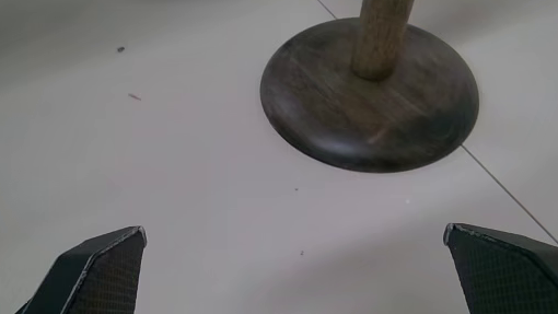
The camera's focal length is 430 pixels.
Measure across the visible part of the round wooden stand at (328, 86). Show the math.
True size ≈ 11.9 cm
Edge pixels: (265, 112), (442, 42)
Apparent size = sqrt((442 - 265)^2 + (112 - 42)^2) = 190 px
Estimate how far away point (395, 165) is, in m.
0.227
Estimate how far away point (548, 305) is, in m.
0.070
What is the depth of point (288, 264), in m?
0.199
